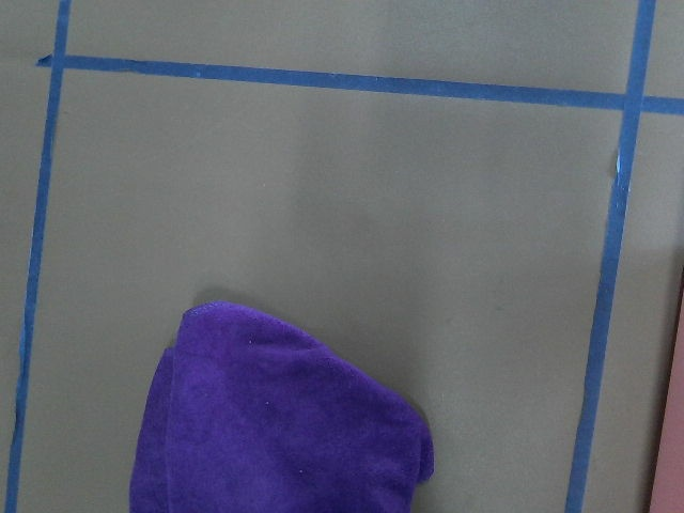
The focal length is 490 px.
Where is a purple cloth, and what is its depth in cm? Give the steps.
Pixel: (262, 422)
Edge pixels: (146, 407), (410, 407)
Size in pixels = 410 - 146 = 264 px
True size ~ 18.5 cm
Distance from the camera = focal length * true size / size in pixels = 490 * 18.5 / 264 = 34.3 cm
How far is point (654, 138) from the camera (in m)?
0.307
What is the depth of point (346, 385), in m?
0.325
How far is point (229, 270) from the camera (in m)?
0.352
